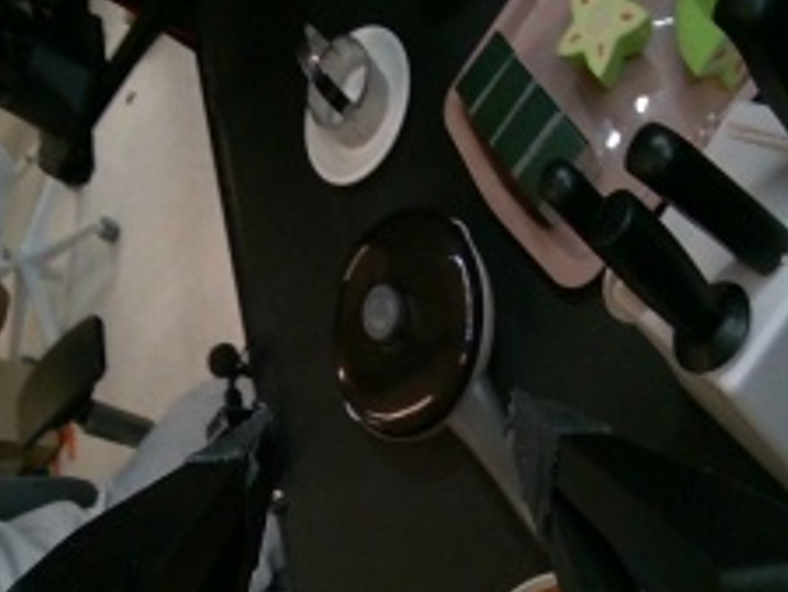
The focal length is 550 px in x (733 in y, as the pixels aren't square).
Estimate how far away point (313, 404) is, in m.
0.438
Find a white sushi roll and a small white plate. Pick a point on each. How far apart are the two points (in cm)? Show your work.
White sushi roll: at (334, 64), depth ≈ 40.4 cm
Small white plate: at (365, 134), depth ≈ 41.9 cm
Offset across the image ≈ 4.2 cm
Depth offset = 41.9 − 40.4 = 1.5 cm
Distance = √(offset across the image² + depth offset²) = √(4.2² + 1.5²) = 4.5 cm
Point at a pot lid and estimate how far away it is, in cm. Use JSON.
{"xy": [404, 310], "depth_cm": 33.6}
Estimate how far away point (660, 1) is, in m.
0.305
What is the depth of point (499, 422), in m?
0.320
